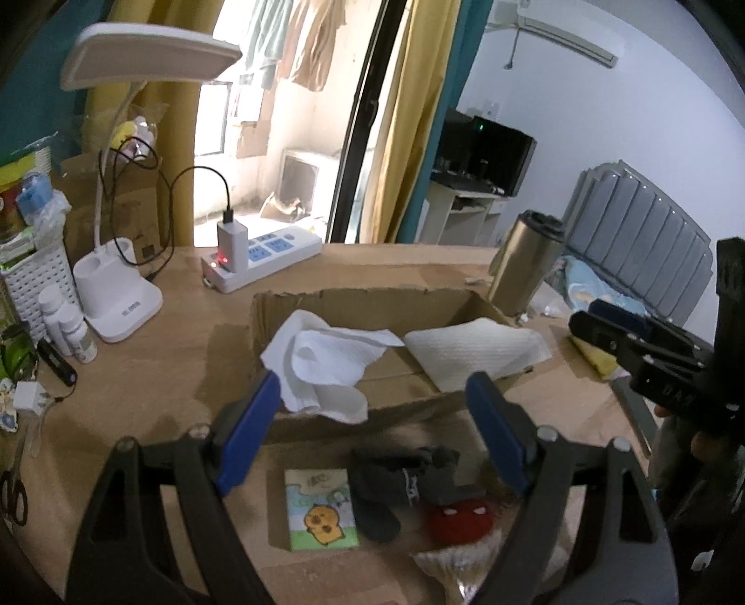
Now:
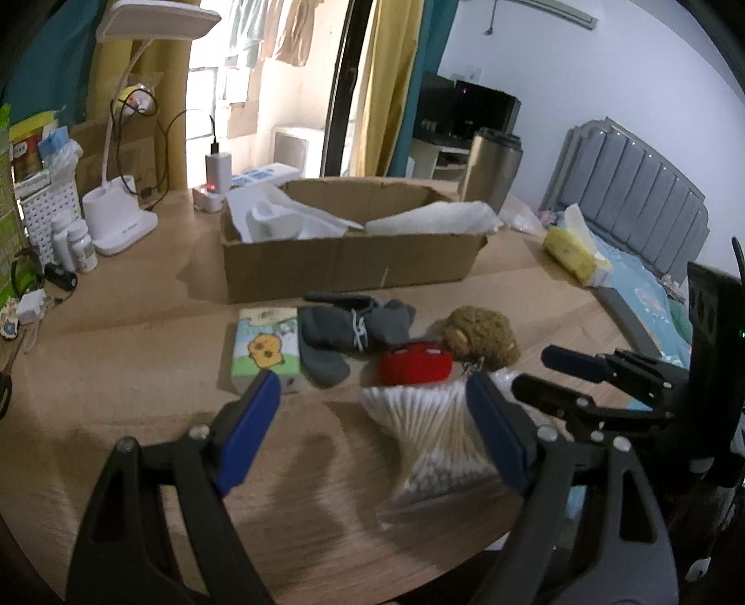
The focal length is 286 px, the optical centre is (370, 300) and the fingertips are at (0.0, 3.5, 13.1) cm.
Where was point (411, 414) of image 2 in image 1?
[459, 573]
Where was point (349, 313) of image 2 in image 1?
[402, 477]
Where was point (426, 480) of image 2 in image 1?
out of view
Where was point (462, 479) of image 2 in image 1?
out of view
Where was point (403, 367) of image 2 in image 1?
[453, 529]
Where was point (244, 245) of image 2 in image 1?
[289, 419]
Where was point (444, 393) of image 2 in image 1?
[486, 547]
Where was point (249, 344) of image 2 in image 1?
[305, 518]
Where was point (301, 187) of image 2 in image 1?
[338, 297]
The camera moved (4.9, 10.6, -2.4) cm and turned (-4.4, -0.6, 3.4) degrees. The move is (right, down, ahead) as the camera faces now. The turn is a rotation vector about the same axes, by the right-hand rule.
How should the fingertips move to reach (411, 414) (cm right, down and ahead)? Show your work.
Match in image 1: (459, 573)
Lens distortion: too large to triangulate
Estimated depth ≈ 16.1 cm
Right of the camera ≈ 2.5 cm
Down from the camera ≈ 6.9 cm
Offset = (right, down, depth) − fingertips = (2.5, 6.9, 16.1) − (0.0, 3.5, 13.1) = (2.5, 3.4, 3.0) cm
Between the fingers? no
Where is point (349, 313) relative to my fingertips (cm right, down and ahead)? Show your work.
Match in image 1: (402, 477)
Lens distortion: too large to triangulate
Estimated depth ≈ 21.9 cm
Right of the camera = (x − centre x) × depth ÷ focal length = (349 − 370) × 21.9 ÷ 286 = -1.6 cm
Down from the camera = (y − centre y) × depth ÷ focal length = (313 − 300) × 21.9 ÷ 286 = 1.0 cm
Offset = (right, down, depth) − fingertips = (-1.6, 1.0, 21.9) − (0.0, 3.5, 13.1) = (-1.6, -2.5, 8.8) cm
Between the fingers? no
